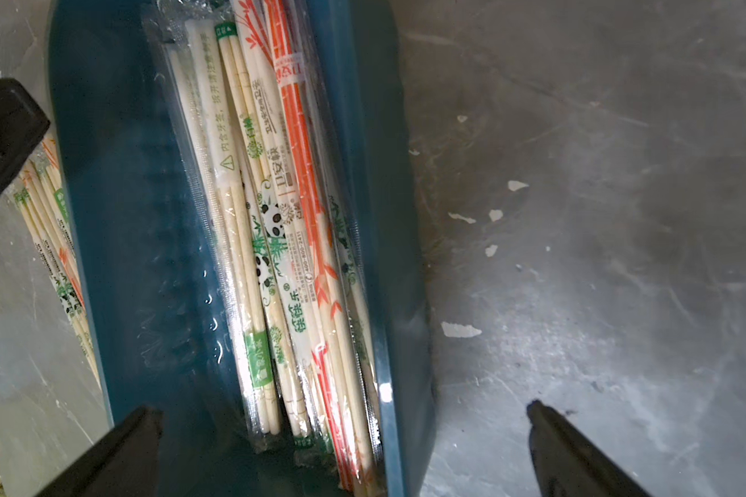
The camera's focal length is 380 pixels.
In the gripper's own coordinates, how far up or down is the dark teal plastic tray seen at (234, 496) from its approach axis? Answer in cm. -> down 11.0
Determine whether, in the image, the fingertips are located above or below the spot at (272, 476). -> Above
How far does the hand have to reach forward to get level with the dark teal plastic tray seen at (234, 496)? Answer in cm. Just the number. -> 4.4
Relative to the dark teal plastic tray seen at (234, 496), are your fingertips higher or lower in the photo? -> Higher
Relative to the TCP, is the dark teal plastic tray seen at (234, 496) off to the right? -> No
